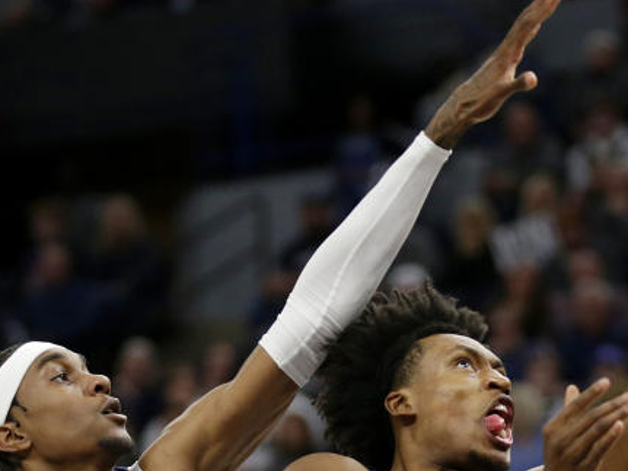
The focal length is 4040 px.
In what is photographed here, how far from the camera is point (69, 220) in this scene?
3035cm

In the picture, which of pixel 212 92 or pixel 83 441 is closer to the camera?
pixel 83 441

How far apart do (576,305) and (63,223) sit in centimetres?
842

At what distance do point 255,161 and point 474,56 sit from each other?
2217mm

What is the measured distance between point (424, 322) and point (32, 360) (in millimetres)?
853

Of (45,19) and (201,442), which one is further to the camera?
(45,19)

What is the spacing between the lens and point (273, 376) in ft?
28.1

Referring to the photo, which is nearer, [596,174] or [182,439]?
[182,439]

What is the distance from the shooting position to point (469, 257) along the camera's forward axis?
81.3 ft

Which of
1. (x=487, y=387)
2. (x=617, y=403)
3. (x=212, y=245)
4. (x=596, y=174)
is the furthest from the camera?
(x=212, y=245)

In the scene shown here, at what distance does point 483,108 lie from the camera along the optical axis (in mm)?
8656

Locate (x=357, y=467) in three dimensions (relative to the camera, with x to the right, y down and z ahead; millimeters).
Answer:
(85, 451, 7854)

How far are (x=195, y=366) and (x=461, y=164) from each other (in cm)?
239

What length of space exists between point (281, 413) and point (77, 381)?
0.45 meters

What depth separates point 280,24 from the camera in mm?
31411

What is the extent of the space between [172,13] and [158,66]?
0.43m

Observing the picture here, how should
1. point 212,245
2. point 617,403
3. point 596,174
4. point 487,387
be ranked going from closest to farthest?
point 617,403
point 487,387
point 596,174
point 212,245

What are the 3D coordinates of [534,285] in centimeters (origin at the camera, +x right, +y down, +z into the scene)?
(125, 28, 2290)

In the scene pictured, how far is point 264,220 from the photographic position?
2980 centimetres

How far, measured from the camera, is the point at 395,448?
8.57 metres

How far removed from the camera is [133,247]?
2838cm

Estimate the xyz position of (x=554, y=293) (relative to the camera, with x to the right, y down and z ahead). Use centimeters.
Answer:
(138, 34, 2325)

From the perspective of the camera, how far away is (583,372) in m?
21.8
